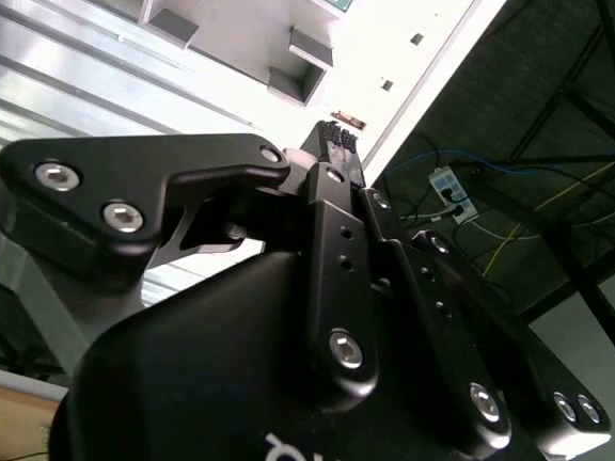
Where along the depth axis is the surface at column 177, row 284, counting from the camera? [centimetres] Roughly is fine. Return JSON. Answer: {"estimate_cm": 49}
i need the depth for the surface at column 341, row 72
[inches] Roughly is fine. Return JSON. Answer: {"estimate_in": 13}
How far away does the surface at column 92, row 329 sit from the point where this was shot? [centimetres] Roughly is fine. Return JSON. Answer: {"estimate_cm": 7}
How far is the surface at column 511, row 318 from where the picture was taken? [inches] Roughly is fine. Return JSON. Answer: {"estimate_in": 5}
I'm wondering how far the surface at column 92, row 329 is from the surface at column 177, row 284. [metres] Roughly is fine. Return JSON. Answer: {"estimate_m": 0.44}
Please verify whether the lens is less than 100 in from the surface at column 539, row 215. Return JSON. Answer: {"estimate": true}
